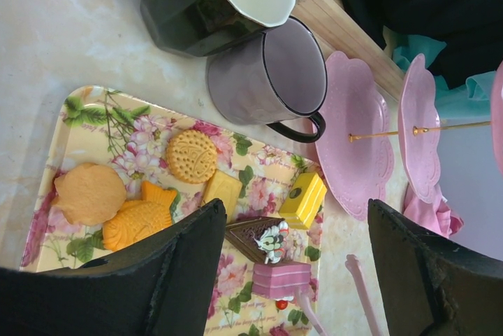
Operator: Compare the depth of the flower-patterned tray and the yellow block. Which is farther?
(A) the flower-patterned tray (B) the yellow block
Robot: B
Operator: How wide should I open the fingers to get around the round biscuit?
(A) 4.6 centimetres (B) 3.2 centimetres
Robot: A
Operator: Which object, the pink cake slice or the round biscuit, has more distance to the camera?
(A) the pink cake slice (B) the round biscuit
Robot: A
